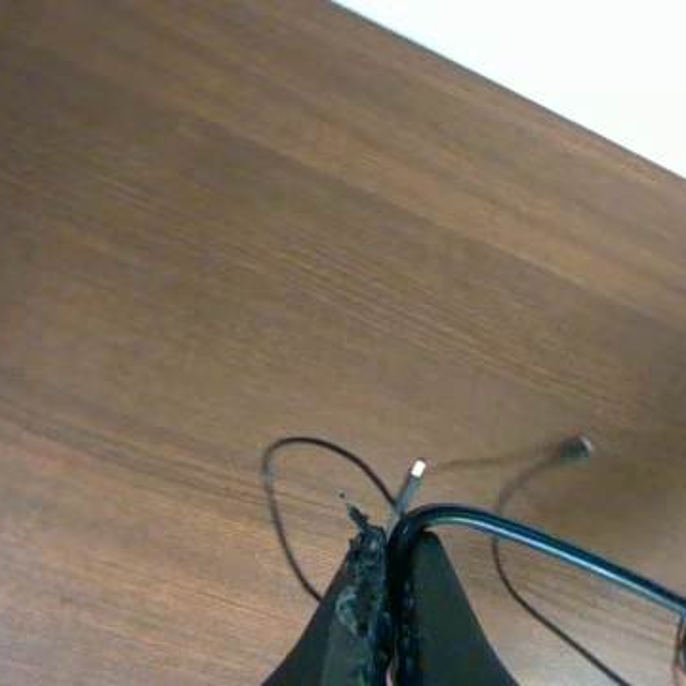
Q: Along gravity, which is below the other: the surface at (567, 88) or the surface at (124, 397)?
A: The surface at (124, 397)
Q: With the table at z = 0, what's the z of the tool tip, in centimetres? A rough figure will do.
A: About 39 cm
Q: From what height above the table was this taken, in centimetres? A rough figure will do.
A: About 48 cm
